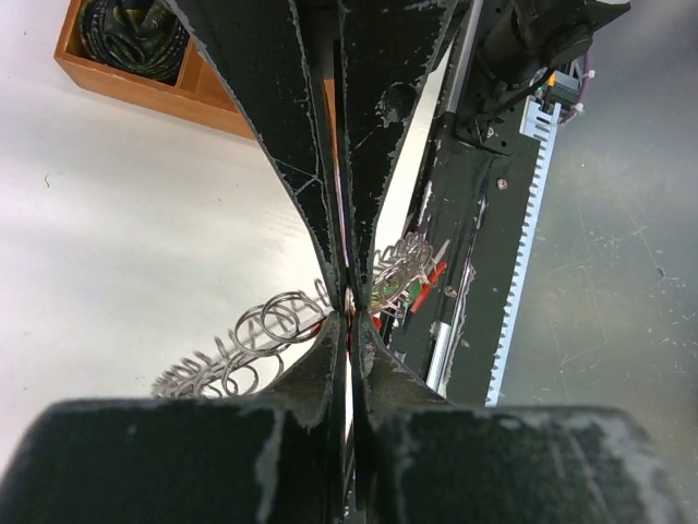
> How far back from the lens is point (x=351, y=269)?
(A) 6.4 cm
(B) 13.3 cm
B
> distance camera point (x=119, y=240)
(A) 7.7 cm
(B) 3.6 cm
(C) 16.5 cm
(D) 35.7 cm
D
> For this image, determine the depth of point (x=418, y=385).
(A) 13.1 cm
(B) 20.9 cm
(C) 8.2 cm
C
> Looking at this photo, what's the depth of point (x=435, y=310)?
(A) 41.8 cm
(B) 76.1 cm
A
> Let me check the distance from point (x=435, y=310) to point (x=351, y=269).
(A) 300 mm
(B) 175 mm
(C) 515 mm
A
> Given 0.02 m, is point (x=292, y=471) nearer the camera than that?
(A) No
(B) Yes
A
